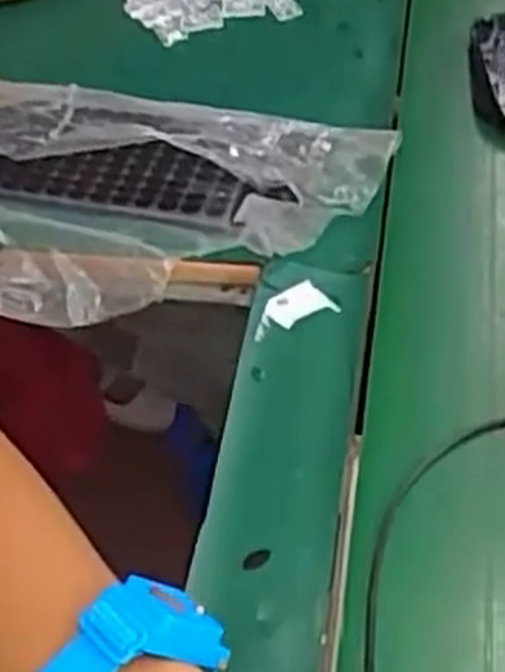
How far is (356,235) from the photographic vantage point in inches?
18.62

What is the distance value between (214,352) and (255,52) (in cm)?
18.2

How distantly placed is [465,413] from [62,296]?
199 mm

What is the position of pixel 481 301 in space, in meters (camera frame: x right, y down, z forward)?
(0.105, -0.016, 0.460)

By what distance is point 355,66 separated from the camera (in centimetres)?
56.9

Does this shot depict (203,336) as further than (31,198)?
Yes

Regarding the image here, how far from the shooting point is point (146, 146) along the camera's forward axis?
1.698 feet

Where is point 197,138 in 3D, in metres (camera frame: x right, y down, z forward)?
(-0.028, -0.101, 0.510)

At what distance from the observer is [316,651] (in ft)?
1.184

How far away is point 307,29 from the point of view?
60.1cm

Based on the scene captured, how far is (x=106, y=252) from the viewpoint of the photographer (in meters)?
0.491

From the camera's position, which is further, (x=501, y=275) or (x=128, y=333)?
(x=128, y=333)

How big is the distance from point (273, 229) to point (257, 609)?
18.9cm

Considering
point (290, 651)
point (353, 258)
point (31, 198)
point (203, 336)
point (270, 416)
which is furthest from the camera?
point (203, 336)

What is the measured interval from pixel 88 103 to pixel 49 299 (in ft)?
0.418

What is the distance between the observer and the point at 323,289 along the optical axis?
0.458 metres

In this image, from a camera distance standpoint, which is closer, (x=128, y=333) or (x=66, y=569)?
(x=66, y=569)

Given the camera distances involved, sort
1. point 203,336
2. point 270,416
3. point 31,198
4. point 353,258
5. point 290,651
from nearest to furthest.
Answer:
1. point 290,651
2. point 270,416
3. point 353,258
4. point 31,198
5. point 203,336

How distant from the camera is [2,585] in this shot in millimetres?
365

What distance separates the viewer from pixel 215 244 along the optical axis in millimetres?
479

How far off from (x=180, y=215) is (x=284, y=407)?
0.125m

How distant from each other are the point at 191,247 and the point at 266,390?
9.0 cm

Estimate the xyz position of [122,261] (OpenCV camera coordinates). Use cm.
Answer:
(-6.3, -3.7, 49.0)
